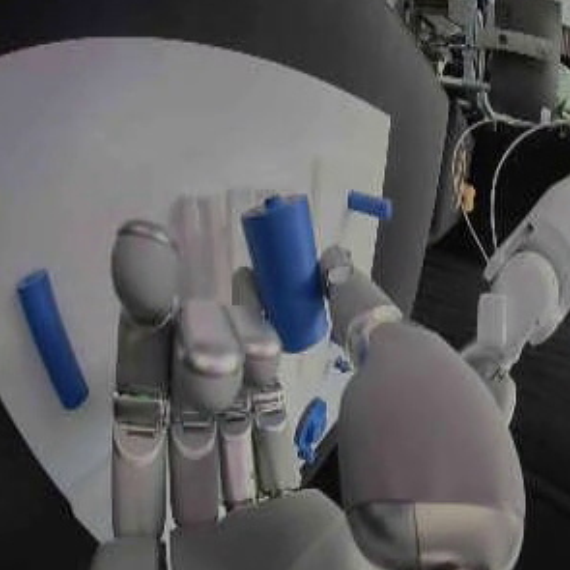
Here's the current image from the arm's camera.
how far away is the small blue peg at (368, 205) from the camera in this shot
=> around 23.2 cm
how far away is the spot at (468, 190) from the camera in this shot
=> around 171.5 cm
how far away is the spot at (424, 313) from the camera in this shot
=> around 155.6 cm
